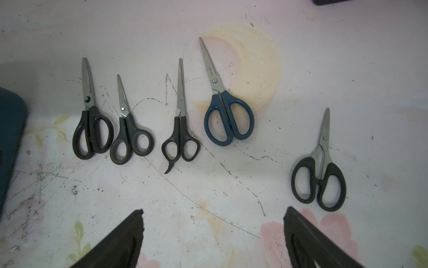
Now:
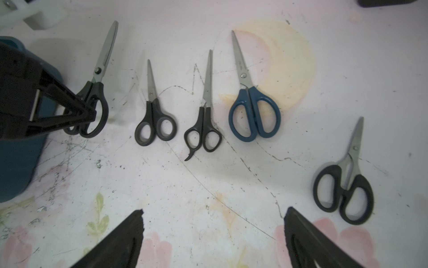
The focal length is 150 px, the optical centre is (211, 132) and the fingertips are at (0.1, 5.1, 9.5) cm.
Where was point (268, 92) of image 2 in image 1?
[240, 94]
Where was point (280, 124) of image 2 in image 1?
[254, 124]
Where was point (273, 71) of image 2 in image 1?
[243, 73]
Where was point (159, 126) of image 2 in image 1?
[135, 142]
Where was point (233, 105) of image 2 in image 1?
[207, 111]
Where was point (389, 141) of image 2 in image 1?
[353, 127]
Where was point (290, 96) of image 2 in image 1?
[261, 96]
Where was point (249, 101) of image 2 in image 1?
[222, 105]
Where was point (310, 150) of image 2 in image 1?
[284, 146]
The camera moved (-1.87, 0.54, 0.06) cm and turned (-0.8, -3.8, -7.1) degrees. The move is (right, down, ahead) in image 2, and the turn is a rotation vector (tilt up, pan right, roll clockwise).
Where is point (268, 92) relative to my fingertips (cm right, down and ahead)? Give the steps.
In image 1: (240, 94)
Lens distortion: small
Without the rotation = (240, 94) rotated by (0.8, 3.8, 7.1) degrees = (255, 96)
Parallax in x = 255 - 268 = -13 px
Pixels from centre = 255 - 211 = 44 px
Depth = (focal length × move right - pixels from centre × move ahead) / parallax = (150 × (-1.87) - 44 × 0.06) / (-13) = (-280.5 - 2.64) / (-13) = -283.14 / (-13) = 21.8 cm
Right of the camera ≈ 8.2 cm
Down from the camera ≈ -5.4 cm
Offset = (right, down, depth) - fingertips = (8.2, -5.4, 21.8) - (0.1, 5.1, 9.5) = (8.1, -10.5, 12.3) cm
Between the fingers? no
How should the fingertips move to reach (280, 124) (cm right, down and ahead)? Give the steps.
In image 1: (254, 124)
Lens distortion: small
Without the rotation = (254, 124) rotated by (0.8, 3.8, 7.1) degrees = (266, 128)
Parallax in x = 266 - 280 = -14 px
Pixels from centre = 266 - 211 = 55 px
Depth = (focal length × move right - pixels from centre × move ahead) / parallax = (150 × (-1.87) - 55 × 0.06) / (-14) = (-280.5 - 3.3) / (-14) = -283.8 / (-14) = 20.3 cm
Right of the camera = (x - centre x) × depth / focal length = (280 - 211) × 20.3 / 150 = 9.3 cm
Down from the camera = (y - centre y) × depth / focal length = (124 - 132) × 20.3 / 150 = -1.1 cm
Offset = (right, down, depth) - fingertips = (9.3, -1.1, 20.3) - (0.1, 5.1, 9.5) = (9.2, -6.2, 10.8) cm
Between the fingers? no
